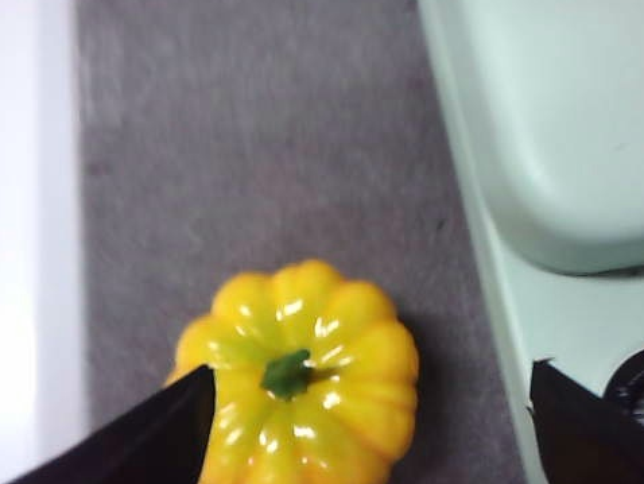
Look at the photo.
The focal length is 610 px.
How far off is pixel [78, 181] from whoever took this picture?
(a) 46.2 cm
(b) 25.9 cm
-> (b) 25.9 cm
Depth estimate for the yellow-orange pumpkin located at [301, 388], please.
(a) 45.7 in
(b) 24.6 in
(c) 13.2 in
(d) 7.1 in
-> (d) 7.1 in
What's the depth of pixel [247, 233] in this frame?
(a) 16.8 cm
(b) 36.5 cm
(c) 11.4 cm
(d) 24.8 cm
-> (d) 24.8 cm
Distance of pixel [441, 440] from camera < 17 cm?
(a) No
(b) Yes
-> (a) No
